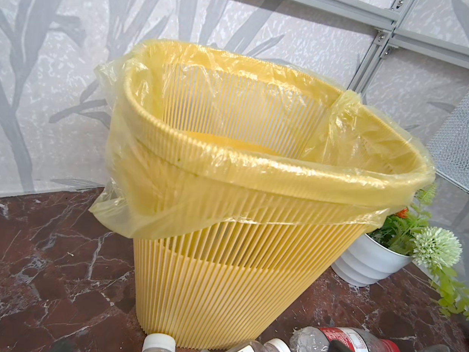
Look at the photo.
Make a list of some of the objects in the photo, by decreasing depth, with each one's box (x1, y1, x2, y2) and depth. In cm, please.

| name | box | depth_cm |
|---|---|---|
| white flower pot | [331, 234, 412, 287] | 45.3 |
| yellow trash can | [90, 41, 434, 349] | 15.0 |

